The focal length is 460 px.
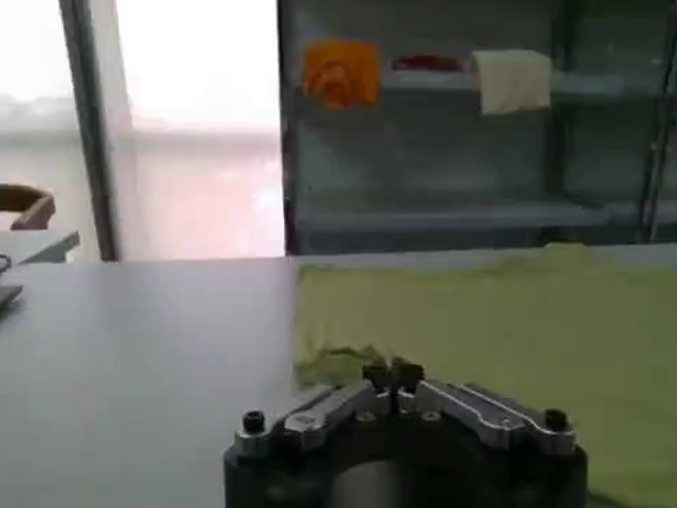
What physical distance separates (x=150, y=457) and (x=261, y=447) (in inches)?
7.15

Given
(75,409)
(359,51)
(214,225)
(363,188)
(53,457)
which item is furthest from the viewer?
(214,225)

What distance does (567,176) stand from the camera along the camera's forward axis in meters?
1.54

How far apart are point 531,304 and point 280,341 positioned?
27.0 cm

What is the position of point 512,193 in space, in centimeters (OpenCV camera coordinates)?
(58.4, -20.1, 149.9)

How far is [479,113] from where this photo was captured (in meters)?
1.52

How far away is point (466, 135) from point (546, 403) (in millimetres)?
1361

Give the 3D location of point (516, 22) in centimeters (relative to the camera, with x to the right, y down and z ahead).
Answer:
(59.6, -77.3, 149.2)

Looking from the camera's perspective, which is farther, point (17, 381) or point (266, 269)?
point (266, 269)

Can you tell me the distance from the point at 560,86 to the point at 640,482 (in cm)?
118.0

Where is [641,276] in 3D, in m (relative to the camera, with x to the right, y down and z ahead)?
(0.389, 0.029, 0.559)

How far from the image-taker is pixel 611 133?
148.2 cm

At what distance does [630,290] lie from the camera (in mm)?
515

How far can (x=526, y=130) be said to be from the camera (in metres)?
1.55

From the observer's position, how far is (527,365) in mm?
361

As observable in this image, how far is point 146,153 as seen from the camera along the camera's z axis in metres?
1.70

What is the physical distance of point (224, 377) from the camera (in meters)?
0.35

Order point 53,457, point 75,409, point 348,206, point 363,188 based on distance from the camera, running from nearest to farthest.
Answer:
1. point 53,457
2. point 75,409
3. point 348,206
4. point 363,188

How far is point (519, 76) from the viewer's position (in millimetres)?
1147

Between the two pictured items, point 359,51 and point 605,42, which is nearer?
point 359,51

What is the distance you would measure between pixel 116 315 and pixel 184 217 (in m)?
1.36

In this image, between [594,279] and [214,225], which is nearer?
[594,279]

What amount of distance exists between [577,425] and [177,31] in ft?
5.64
